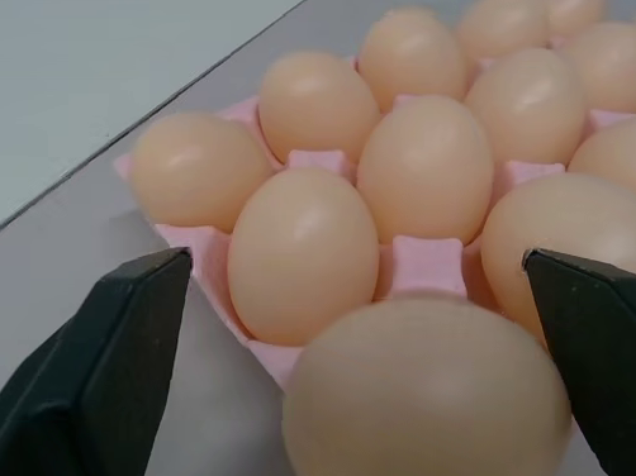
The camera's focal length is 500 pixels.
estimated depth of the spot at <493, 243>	4.6 in
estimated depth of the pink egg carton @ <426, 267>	4.8 in
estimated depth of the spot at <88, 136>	8.3 in
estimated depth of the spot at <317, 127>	6.1 in
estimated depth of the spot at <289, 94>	6.1 in
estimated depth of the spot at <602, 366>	3.0 in
